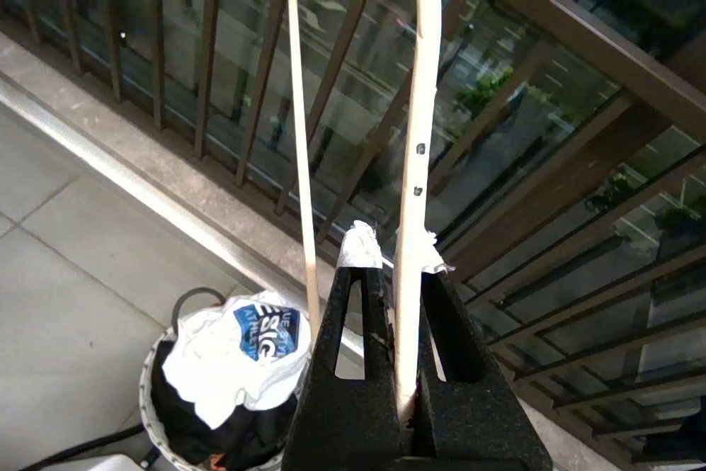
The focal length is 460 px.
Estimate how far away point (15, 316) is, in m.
1.221
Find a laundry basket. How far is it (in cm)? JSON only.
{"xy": [156, 418], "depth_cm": 95.5}
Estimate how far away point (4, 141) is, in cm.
140.4
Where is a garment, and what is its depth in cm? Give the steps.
Position in the image: (239, 350)
Edges: (218, 307), (258, 410)
Span in the image = √((258 − 218)² + (410 − 307)²) = 110 px
True span ≈ 22.9 cm
Depth = focal length × true span ÷ span in the image = 460 × 22.9 ÷ 110 = 95.8 cm
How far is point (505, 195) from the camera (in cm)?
80.3
